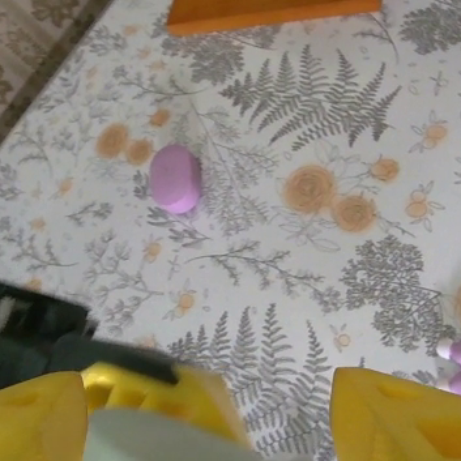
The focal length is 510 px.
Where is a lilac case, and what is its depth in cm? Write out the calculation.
Pixel: (176, 178)
Endpoints: (175, 144), (175, 213)
Apparent span = 213 - 144 = 69 px
Actual span ≈ 6.1 cm
Distance = focal length × actual span / apparent span = 510 × 6.1 / 69 = 45.1 cm
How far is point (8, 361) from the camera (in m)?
0.156
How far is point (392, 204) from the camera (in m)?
0.359
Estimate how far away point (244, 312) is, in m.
0.378
